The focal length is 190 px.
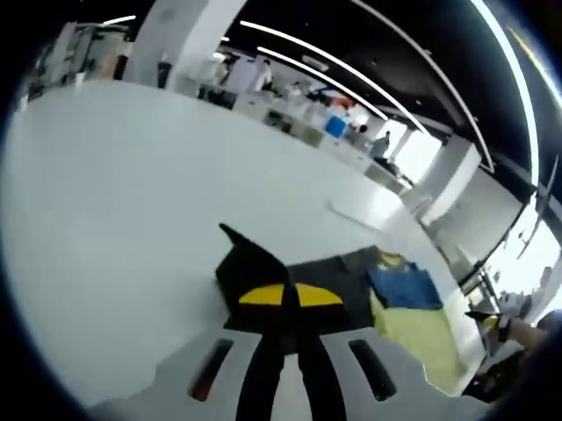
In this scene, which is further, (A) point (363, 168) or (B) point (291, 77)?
(B) point (291, 77)

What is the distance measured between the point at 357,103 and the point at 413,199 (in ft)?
14.741

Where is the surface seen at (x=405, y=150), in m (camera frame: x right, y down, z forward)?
(3.555, -1.715, 4.704)

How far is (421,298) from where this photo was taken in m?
0.325

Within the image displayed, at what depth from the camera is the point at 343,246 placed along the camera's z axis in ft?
1.217

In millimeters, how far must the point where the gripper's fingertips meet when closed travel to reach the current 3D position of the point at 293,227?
219

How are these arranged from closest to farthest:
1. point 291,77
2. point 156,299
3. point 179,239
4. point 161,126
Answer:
point 156,299, point 179,239, point 161,126, point 291,77

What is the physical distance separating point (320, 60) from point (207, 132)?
18.638 ft

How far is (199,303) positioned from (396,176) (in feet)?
9.892

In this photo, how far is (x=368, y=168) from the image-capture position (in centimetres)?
242.9

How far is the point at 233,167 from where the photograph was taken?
1.364 feet

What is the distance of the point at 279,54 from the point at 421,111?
4504 mm

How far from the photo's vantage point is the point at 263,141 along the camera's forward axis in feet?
2.200

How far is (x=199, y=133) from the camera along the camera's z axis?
47.8 cm

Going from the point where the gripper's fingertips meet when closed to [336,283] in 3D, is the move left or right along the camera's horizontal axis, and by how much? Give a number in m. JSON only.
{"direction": "right", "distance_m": 0.078}

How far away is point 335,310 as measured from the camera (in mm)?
78

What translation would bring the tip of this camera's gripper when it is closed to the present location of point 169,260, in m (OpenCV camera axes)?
(-0.135, 0.011, 0.054)

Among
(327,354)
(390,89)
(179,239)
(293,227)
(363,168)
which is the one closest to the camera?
(327,354)

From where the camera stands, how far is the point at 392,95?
3780mm

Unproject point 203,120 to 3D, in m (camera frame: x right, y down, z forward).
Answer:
(-0.313, -0.317, 0.584)

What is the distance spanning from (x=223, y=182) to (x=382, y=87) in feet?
17.333

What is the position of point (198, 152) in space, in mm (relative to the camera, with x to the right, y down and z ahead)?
(-213, -130, 396)

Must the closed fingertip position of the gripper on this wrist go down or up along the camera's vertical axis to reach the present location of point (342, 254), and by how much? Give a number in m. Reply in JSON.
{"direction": "down", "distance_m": 0.042}

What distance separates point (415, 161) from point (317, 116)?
3.835 metres

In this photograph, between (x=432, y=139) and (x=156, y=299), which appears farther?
(x=432, y=139)

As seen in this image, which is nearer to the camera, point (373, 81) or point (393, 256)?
point (393, 256)

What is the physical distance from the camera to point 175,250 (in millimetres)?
192
